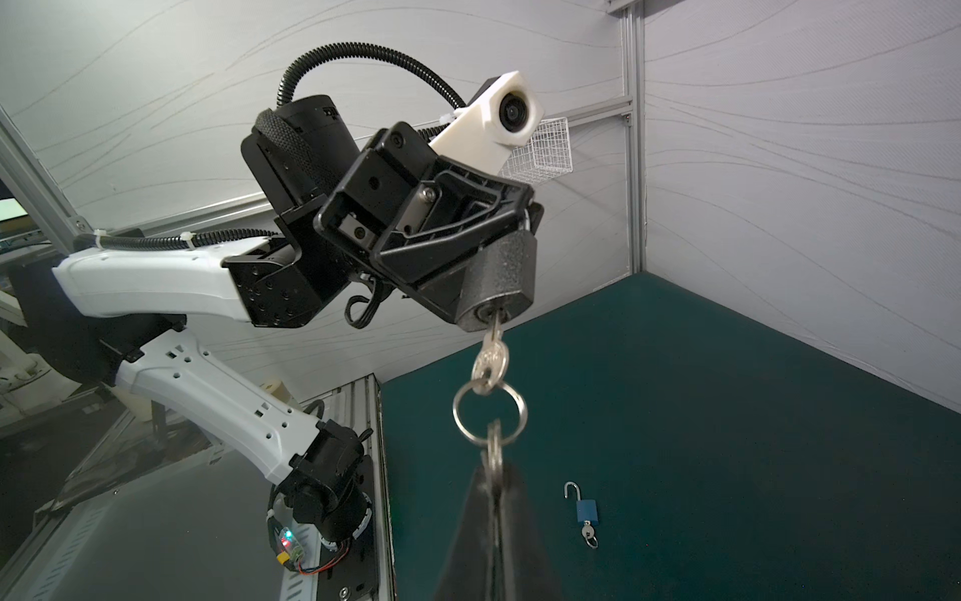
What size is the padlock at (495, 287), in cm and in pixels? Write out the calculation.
Actual span ~ 3.1 cm
Edges: (492, 324), (501, 237)
Span in the image = sqrt((501 - 492)**2 + (324 - 237)**2) = 87 px
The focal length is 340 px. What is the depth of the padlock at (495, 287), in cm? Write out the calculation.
Distance = focal length * actual span / span in the image = 340 * 3.1 / 87 = 12.1 cm
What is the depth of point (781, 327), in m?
0.625
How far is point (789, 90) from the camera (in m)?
0.501
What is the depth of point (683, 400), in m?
0.535
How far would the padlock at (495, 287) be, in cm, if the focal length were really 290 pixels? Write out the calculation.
Distance = focal length * actual span / span in the image = 290 * 3.1 / 87 = 10.3 cm
